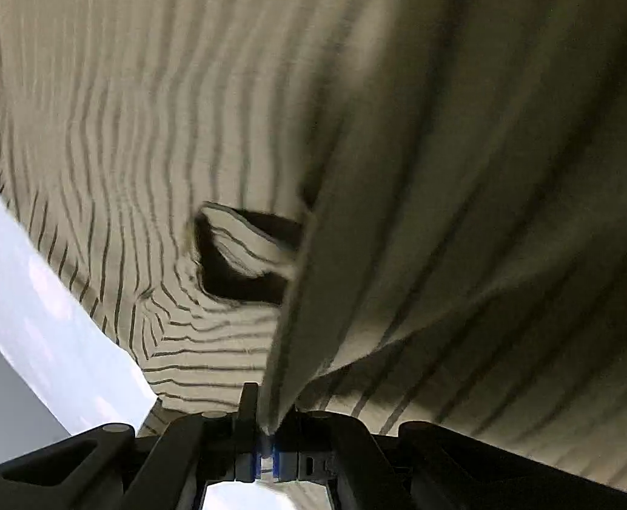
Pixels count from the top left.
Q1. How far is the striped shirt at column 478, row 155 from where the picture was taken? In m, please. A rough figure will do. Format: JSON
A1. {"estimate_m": 0.09}

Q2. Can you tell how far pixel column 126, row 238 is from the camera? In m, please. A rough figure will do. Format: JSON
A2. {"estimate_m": 0.19}

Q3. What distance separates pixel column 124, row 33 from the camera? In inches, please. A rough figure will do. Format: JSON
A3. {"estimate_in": 5}

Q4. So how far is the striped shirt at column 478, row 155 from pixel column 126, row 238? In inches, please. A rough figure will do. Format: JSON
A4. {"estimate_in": 6}

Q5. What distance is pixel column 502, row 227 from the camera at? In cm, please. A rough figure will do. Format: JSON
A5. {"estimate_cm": 9}

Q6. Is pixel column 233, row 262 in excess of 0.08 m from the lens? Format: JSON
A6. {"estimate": true}

